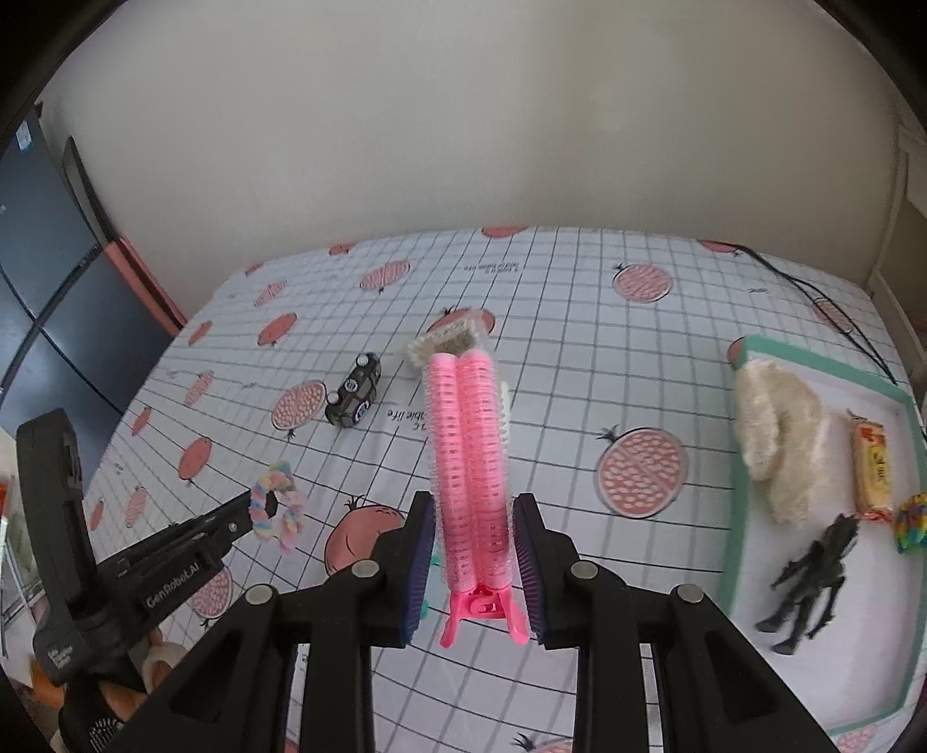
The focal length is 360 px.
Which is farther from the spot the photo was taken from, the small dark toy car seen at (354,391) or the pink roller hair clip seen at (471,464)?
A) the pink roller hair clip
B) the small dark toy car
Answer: B)
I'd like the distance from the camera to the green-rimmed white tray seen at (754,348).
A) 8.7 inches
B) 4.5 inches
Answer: A)
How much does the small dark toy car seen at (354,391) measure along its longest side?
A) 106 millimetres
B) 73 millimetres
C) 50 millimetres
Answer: B)
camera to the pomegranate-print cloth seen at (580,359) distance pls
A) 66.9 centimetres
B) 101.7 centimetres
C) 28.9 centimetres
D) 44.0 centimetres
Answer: C)
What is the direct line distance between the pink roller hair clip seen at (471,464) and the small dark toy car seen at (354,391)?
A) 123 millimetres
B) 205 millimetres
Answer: B)
